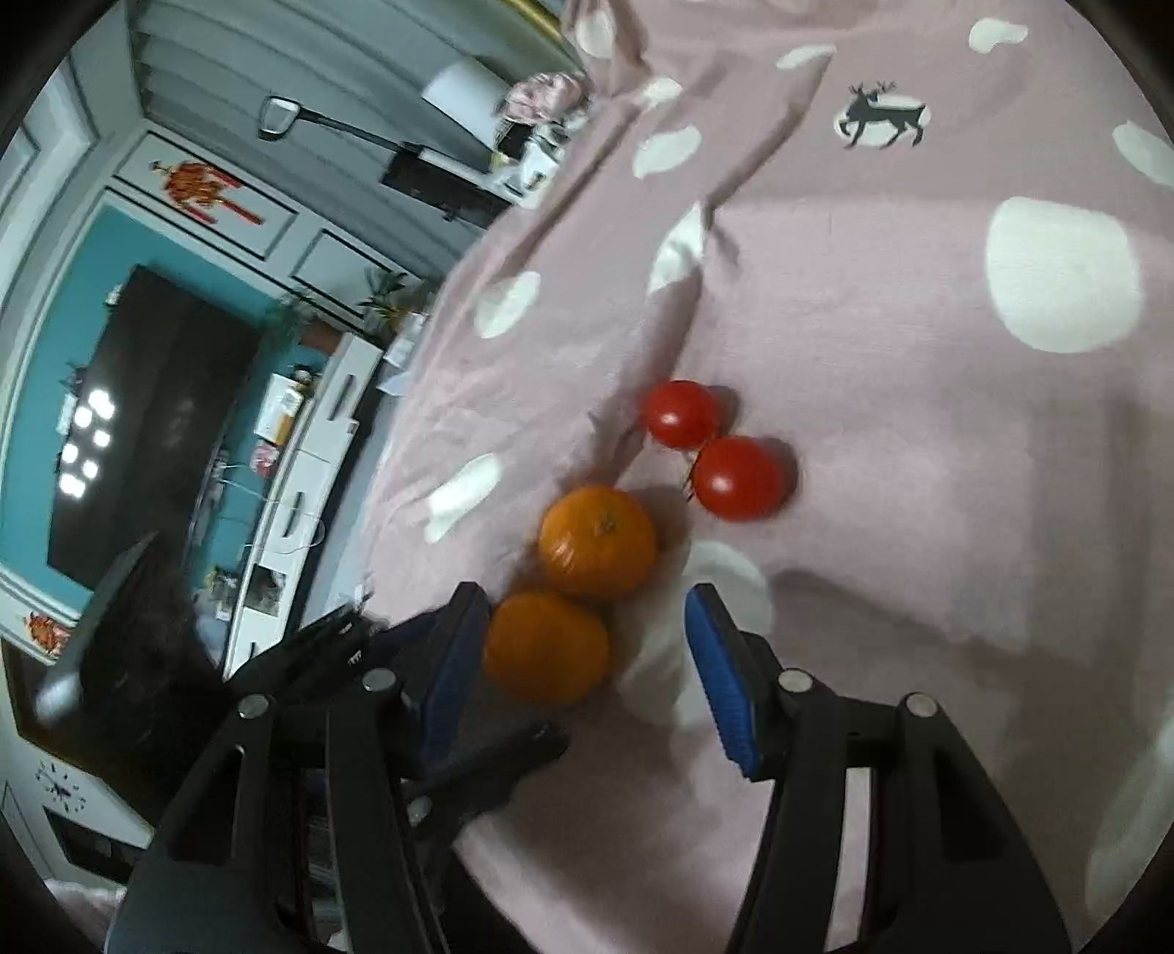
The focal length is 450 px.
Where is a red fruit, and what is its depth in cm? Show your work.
Pixel: (682, 415)
Edge pixels: (643, 414), (720, 414)
Apparent size = 720 - 643 = 77 px
Real size ≈ 3.1 cm
Depth = focal length * real size / apparent size = 450 * 3.1 / 77 = 18.1 cm
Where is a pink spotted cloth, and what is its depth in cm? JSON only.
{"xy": [943, 312], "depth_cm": 11.5}
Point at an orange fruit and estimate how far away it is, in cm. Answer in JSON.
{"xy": [548, 650], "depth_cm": 14.7}
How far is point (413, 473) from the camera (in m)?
0.353
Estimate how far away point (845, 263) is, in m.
0.145
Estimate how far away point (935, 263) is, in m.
0.114
